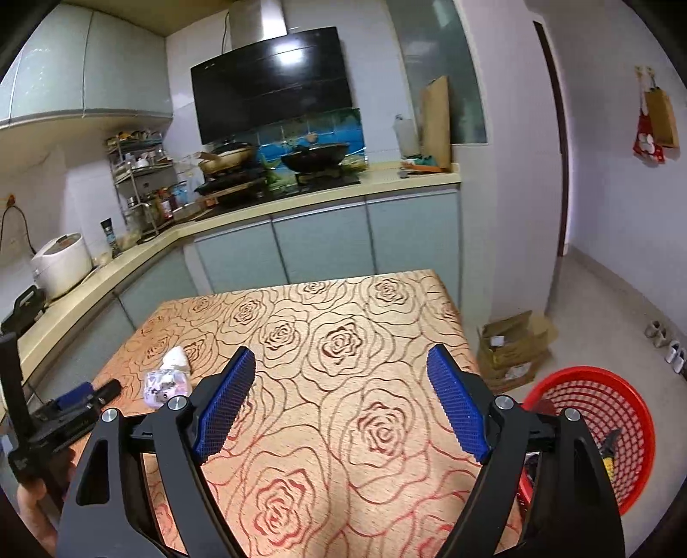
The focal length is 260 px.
The estimated depth of the open cardboard box located at [511, 348] from the camera is 0.80 meters.
Between the packet located at [165, 386] and pixel [265, 271], the more distant from the lens is pixel [265, 271].
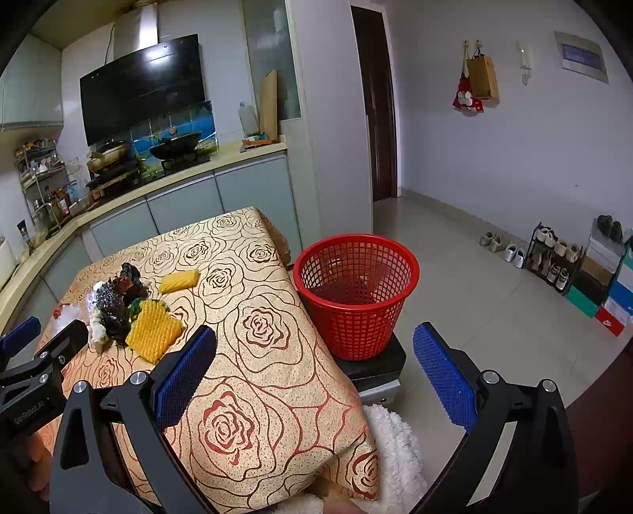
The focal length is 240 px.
The estimated depth of pixel [266, 84] from the camera is 1.05 meters.
Between pixel [166, 77] and the low black stand located at [374, 366], the more distant from the lens is pixel [166, 77].
